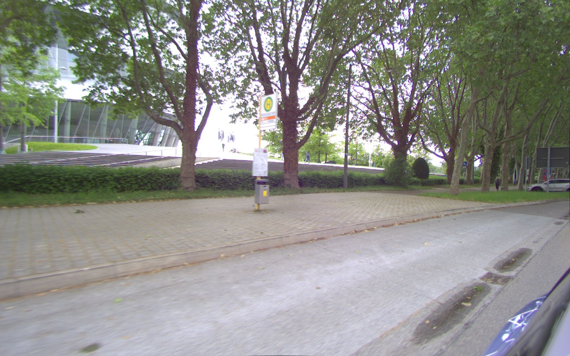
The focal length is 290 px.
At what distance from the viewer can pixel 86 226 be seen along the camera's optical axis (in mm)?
6085

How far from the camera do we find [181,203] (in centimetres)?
1026

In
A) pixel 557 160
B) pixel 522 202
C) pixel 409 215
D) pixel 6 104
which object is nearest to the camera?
pixel 409 215

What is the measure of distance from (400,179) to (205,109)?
18739 millimetres

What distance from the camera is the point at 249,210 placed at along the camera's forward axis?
9006 mm

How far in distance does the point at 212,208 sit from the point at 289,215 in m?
2.53

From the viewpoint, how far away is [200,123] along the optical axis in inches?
571

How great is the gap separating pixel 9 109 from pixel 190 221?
2867cm

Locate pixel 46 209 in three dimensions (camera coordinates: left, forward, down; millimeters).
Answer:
(6566, 8257, 948)

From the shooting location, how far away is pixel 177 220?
23.0 feet

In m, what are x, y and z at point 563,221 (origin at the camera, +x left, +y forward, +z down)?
(-9.91, 10.36, 1.59)

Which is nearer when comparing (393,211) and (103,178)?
(393,211)

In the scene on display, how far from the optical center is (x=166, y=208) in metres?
9.03

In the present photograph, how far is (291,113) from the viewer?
701 inches

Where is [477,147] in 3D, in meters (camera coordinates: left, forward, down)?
(-31.39, 47.19, -4.15)

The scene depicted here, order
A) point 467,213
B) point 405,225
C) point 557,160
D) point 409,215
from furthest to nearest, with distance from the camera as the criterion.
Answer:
point 557,160
point 467,213
point 409,215
point 405,225

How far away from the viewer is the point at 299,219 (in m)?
7.86

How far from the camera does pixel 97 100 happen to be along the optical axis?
55.8 feet

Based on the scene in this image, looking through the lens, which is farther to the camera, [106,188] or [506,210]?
[506,210]

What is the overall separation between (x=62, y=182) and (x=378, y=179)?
908 inches

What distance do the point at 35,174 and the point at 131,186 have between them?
3.20m

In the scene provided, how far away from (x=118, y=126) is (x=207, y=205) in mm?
59824

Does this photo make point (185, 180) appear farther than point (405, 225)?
Yes
